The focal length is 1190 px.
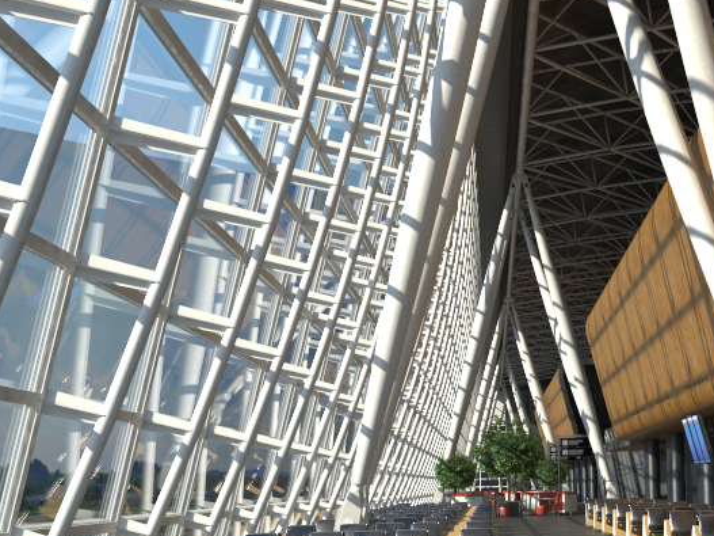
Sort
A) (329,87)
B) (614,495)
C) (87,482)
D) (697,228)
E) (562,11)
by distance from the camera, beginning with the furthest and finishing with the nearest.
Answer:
(614,495)
(562,11)
(697,228)
(329,87)
(87,482)

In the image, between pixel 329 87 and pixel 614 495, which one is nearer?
pixel 329 87

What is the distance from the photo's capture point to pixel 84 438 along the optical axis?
36.1ft

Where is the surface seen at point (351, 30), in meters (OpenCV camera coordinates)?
(-0.05, -3.61, 19.31)

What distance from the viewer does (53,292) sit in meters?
9.71

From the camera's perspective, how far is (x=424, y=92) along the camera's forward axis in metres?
29.5

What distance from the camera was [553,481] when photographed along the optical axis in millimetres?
59932

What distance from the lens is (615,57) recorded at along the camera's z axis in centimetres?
4449

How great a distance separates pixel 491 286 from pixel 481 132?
29.9ft

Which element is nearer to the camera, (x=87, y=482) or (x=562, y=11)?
(x=87, y=482)

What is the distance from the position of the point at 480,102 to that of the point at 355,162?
2695 millimetres

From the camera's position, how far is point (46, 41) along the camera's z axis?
8833 millimetres

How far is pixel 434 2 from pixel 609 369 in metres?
25.2

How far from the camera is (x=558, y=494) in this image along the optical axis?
2134 inches

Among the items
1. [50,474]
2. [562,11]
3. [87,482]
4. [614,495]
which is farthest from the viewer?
[614,495]

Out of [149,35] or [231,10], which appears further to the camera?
[149,35]

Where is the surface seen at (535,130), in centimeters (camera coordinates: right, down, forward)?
(787, -596, 5334)

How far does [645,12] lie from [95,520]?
34.3 meters

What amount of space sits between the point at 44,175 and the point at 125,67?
324cm

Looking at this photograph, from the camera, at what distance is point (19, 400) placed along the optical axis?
9.24 m

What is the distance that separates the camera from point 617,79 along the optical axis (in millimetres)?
48131

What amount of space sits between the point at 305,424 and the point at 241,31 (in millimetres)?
13497

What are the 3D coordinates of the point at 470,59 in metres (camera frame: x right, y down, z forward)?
(1.77, -3.17, 18.97)
